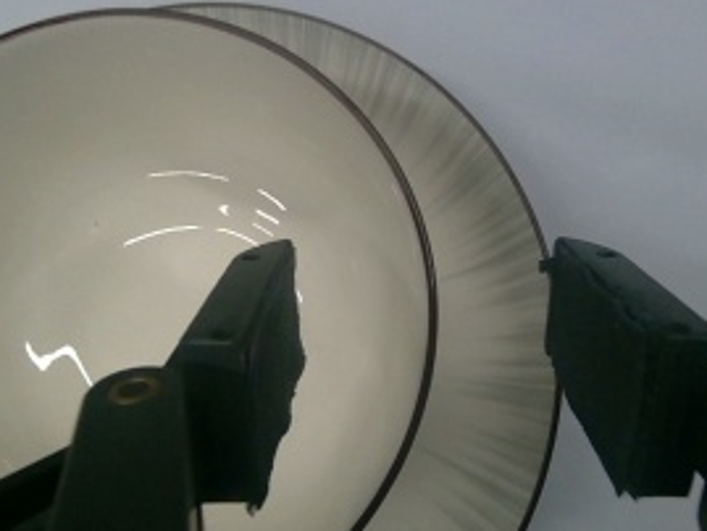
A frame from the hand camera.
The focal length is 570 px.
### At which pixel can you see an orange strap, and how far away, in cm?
I can't spot any orange strap.

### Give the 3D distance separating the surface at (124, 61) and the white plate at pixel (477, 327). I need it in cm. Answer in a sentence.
The straight-line distance between the surface at (124, 61) and the white plate at pixel (477, 327) is 12 centimetres.

